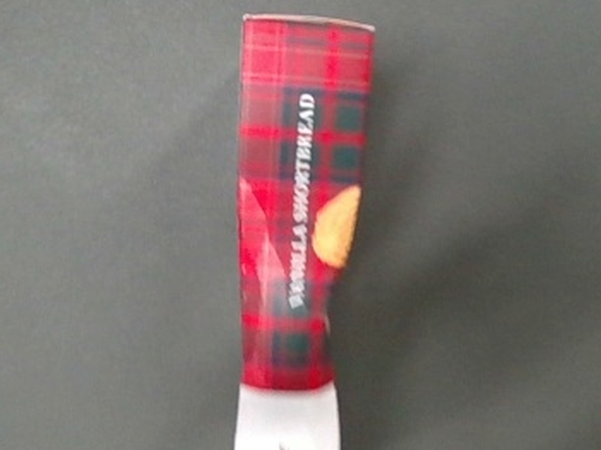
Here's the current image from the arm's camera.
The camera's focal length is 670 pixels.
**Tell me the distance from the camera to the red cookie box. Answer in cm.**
21.7

